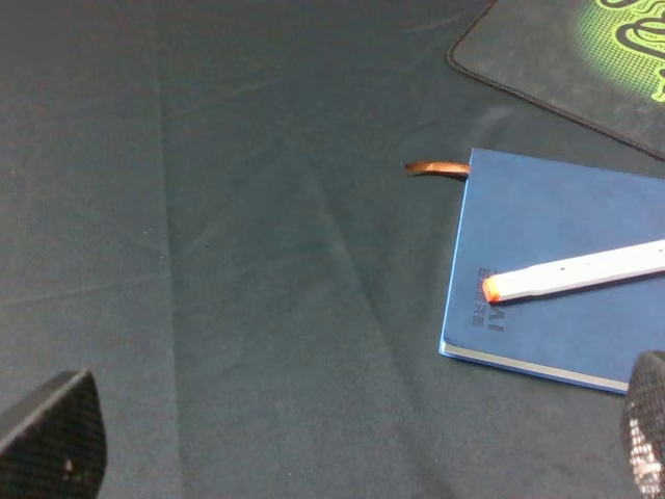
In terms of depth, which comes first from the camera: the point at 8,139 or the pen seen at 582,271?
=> The pen seen at 582,271
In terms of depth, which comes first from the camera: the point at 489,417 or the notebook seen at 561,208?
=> The point at 489,417
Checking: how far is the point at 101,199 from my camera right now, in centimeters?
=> 43.0 cm
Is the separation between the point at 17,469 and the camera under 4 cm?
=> No
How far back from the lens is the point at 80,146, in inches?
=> 17.9 in
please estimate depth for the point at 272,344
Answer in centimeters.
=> 37.1 cm
